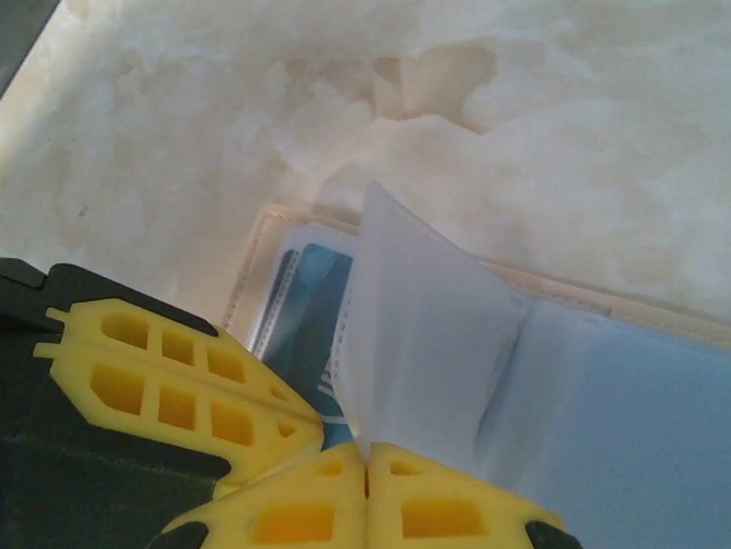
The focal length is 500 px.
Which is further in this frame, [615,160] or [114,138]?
[114,138]

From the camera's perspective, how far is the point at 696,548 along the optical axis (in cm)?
9.6

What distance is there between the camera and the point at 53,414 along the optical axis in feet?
0.249

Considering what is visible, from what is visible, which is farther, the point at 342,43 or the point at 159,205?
the point at 159,205

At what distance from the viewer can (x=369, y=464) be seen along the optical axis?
0.080 metres

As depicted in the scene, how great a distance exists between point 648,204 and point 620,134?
19 mm

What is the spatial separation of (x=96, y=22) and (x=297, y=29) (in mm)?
126

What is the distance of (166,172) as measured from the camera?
0.630 ft

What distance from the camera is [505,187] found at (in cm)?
13.2

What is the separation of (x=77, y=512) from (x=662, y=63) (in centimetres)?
15.4

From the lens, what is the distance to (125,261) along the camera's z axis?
0.192m

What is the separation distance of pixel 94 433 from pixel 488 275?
0.093 meters

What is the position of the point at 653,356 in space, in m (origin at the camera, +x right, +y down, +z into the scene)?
(0.062, 0.018, 0.107)

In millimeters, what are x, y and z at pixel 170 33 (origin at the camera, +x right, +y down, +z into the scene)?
(-83, -102, 210)

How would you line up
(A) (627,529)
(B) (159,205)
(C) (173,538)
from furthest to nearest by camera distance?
(B) (159,205) → (A) (627,529) → (C) (173,538)

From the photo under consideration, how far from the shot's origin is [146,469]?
0.078 m

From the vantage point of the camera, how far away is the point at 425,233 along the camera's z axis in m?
0.134

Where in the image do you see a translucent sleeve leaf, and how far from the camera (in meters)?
(423, 326), 0.121 meters
